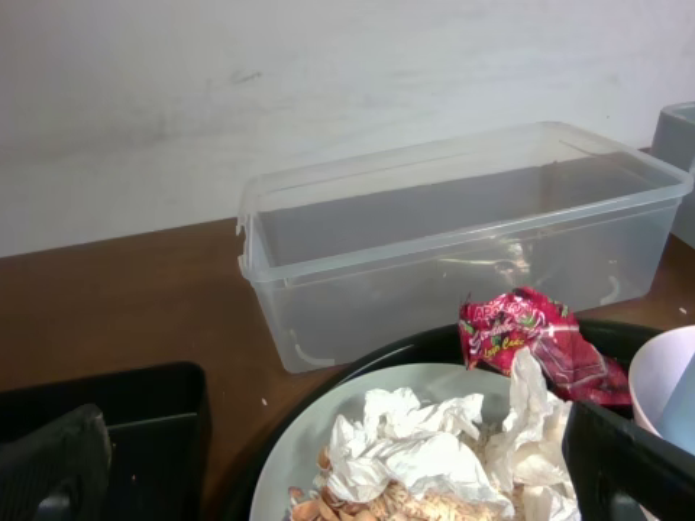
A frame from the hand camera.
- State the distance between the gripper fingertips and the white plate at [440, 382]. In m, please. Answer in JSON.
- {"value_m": 0.22}
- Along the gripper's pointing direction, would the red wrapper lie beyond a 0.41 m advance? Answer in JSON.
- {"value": false}
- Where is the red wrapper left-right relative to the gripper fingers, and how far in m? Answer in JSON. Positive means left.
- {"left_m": -0.11}
